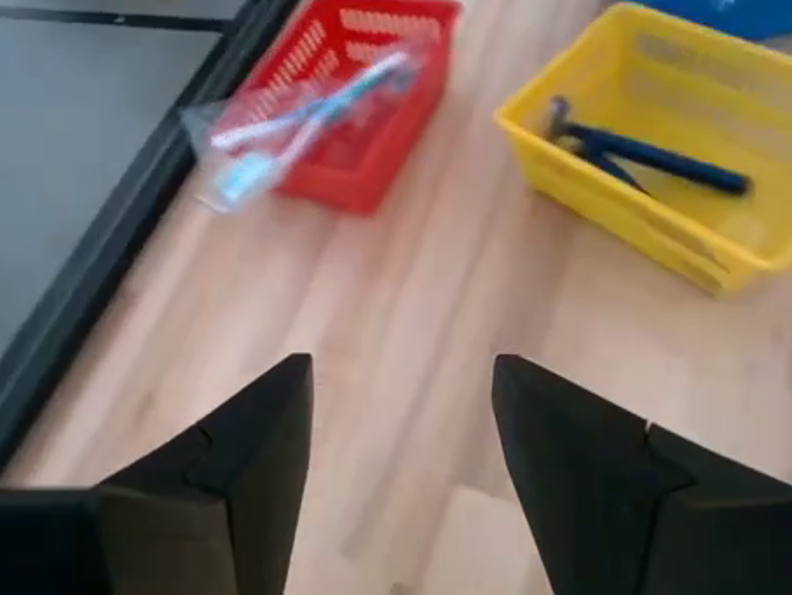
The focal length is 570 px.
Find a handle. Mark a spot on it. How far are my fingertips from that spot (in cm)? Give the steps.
Where the fingertips would meet: at (407, 385), depth ≈ 11.0 cm
Handle: at (702, 173), depth ≈ 30.3 cm
Forward = object depth - fingertip depth = 30.3 - 11.0 = 19.3 cm
Right of the fingertips ≈ 17.7 cm
Down from the fingertips ≈ -8.0 cm
Total distance = √(forward² + right² + down²) = √(19.3² + 17.7² + (-8.0)²) = 27.4 cm
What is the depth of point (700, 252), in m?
0.26
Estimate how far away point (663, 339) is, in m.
0.28
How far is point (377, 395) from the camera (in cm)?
30.2
